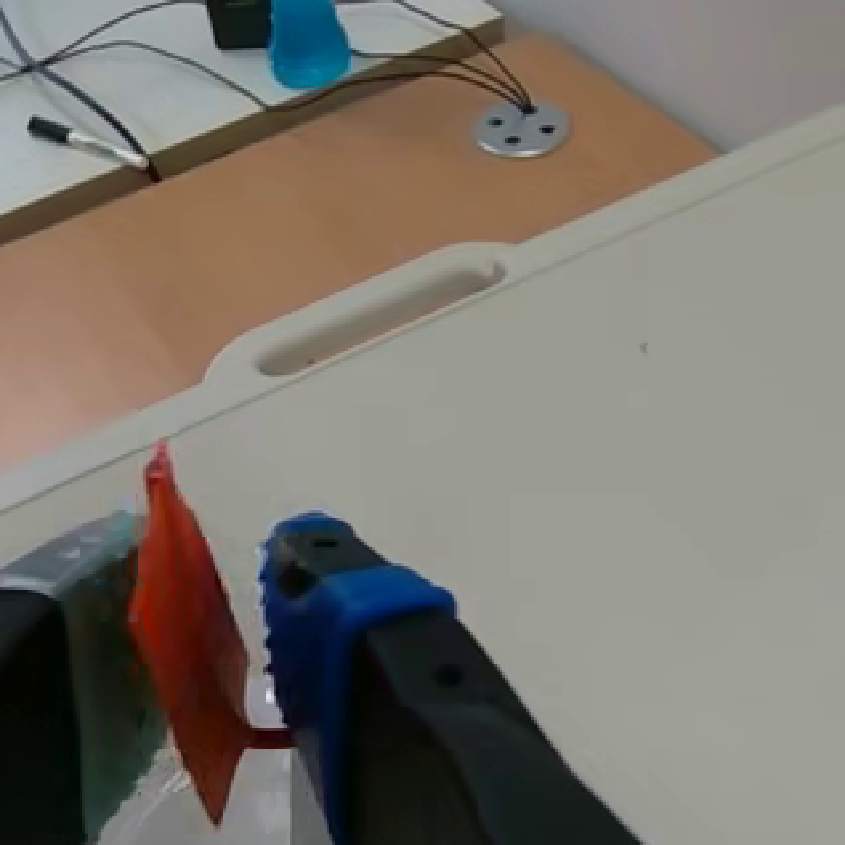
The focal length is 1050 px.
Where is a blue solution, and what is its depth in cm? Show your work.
Location: (312, 43)
Opposite edges: (272, 29), (341, 29)
Apparent size = 341 - 272 = 69 px
Real size ~ 5.8 cm
Depth = focal length * real size / apparent size = 1050 * 5.8 / 69 = 88.3 cm
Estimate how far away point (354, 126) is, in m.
0.85
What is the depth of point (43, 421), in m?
0.70
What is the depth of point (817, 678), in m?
0.28
